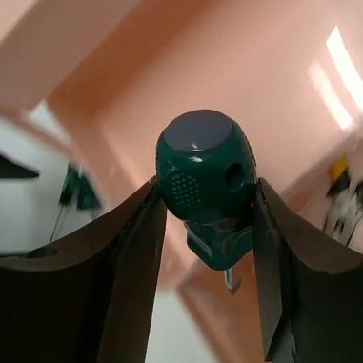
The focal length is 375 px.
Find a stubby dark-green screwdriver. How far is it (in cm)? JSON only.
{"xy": [208, 172], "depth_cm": 11.6}
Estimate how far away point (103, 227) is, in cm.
9.2
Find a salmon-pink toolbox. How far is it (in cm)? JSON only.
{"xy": [254, 35], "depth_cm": 23.3}
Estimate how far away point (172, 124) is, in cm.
12.7
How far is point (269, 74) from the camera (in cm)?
22.6
